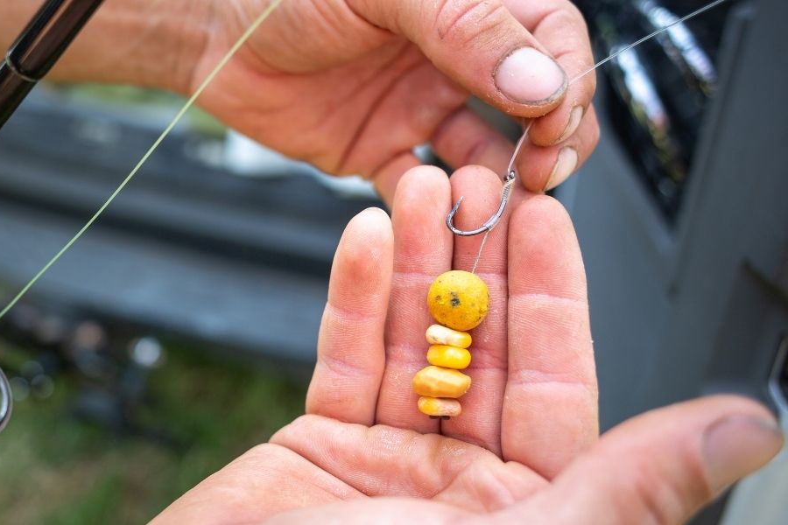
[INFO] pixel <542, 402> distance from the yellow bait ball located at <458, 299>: 33 mm
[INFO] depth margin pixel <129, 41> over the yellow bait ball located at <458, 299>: 103 mm
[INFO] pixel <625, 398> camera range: 356 mm
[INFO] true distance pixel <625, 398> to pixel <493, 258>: 90 mm
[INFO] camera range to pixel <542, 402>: 275 mm
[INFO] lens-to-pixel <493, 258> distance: 301 mm
